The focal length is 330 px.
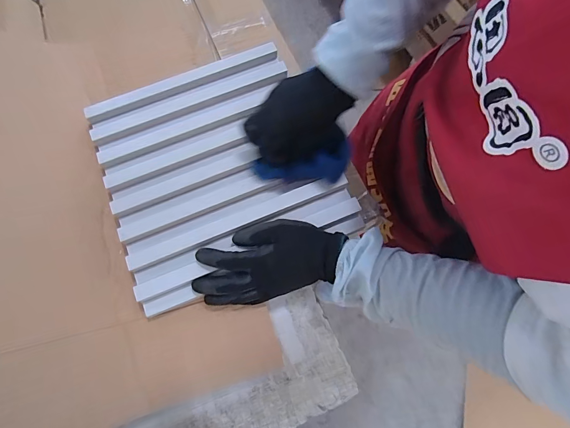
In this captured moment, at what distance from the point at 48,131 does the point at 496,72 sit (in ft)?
1.96

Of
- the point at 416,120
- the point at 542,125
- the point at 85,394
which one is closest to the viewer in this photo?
the point at 542,125

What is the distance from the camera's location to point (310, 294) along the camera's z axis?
446mm

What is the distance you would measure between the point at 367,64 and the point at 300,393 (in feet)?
1.25

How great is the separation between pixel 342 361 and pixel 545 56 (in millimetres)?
369

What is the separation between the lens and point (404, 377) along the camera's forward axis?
3.833 feet

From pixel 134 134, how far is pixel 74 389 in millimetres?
309

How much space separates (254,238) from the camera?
1.232 ft

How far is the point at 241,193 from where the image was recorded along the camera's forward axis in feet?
1.35

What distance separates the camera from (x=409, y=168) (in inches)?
17.03

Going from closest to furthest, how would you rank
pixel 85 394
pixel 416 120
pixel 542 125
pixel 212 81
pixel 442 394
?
1. pixel 542 125
2. pixel 85 394
3. pixel 416 120
4. pixel 212 81
5. pixel 442 394

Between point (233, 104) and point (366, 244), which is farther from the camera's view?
point (233, 104)

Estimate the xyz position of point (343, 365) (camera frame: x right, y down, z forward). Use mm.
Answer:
(72, 191, 424)

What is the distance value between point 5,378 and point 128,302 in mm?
130

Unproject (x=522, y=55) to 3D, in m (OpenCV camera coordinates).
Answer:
(0.127, -0.085, 0.188)

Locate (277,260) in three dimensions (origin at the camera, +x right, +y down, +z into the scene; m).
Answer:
(-0.010, 0.051, 0.363)

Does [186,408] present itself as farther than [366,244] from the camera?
Yes

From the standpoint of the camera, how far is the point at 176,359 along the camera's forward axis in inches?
14.84

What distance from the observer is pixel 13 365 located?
1.015ft

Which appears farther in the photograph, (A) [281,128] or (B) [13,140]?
(B) [13,140]

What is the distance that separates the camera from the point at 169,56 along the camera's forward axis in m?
0.56

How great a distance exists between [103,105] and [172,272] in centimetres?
25.4

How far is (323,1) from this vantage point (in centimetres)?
160.7
